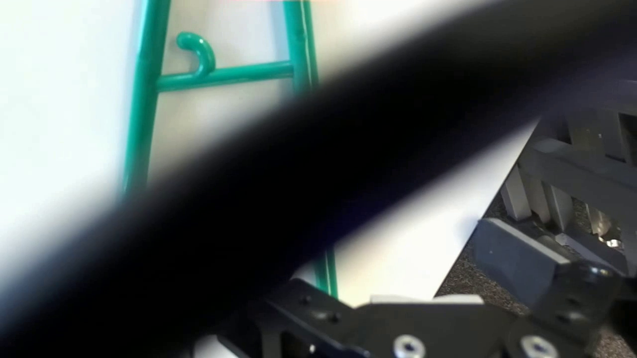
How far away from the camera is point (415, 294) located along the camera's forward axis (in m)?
0.155

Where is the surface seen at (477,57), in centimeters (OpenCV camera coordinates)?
(5.9, -4.4, 12.2)

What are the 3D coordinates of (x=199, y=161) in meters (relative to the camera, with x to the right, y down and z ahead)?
(-0.045, -0.007, 0.136)

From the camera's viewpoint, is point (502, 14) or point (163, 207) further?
point (163, 207)

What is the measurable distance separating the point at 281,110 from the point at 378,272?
8.2 centimetres

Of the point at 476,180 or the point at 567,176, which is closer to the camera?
the point at 476,180

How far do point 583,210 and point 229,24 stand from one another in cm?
102.0

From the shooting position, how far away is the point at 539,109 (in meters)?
0.129

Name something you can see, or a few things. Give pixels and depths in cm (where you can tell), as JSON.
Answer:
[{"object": "blurred black band", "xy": [273, 189]}, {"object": "crossbar", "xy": [244, 74], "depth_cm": 12.2}]

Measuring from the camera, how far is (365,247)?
0.483 ft

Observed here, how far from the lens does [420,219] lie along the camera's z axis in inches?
5.63

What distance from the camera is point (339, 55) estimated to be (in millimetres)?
121

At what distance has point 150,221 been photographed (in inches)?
5.72

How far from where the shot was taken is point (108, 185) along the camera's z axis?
0.137m

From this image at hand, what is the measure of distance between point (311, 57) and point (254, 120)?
31mm

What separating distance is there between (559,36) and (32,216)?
21.4 cm

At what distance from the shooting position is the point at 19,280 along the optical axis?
0.151 m

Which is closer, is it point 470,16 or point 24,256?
point 470,16
